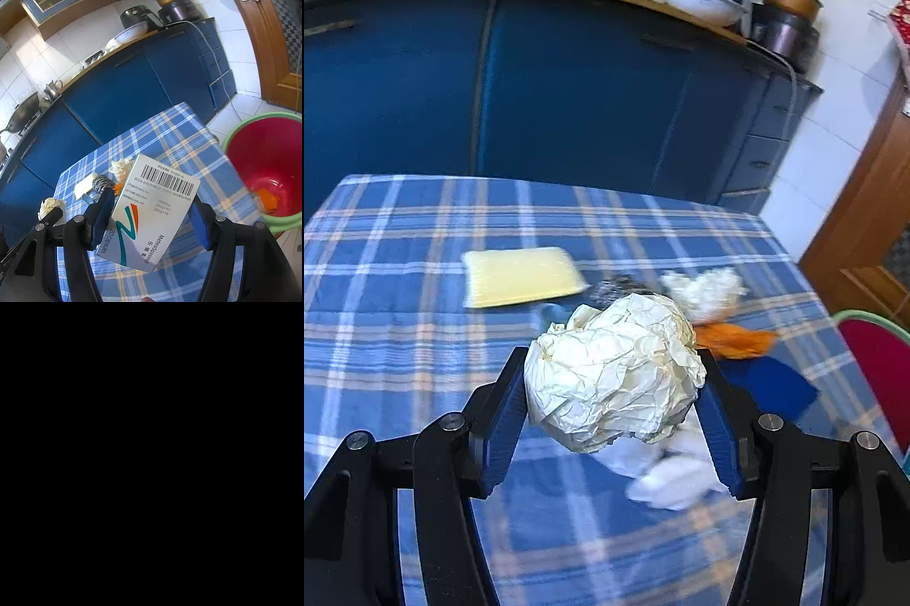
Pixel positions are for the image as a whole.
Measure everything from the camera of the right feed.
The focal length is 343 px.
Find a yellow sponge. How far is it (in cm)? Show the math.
Location: (524, 276)
Opposite edges: (466, 280), (580, 272)
Size in the image = √((580 − 466)² + (280 − 272)²) = 114 px
Physical size ≈ 8.8 cm
Depth = focal length × physical size ÷ size in the image = 343 × 8.8 ÷ 114 = 26.5 cm
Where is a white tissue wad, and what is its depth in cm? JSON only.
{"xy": [704, 290], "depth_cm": 25.2}
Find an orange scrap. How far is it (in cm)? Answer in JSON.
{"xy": [734, 339], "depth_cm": 22.5}
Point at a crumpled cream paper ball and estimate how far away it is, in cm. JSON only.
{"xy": [618, 376], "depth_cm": 9.0}
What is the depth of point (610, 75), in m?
0.587
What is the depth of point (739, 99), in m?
0.855
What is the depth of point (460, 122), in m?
0.485
